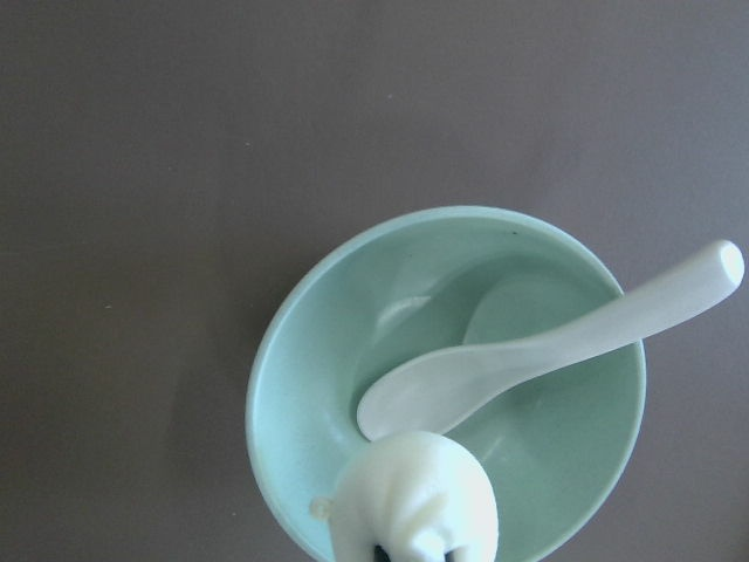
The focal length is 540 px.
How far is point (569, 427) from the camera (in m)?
0.209
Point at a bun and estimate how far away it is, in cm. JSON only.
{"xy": [416, 504], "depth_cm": 12.4}
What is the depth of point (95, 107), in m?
0.189
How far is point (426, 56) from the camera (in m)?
0.203
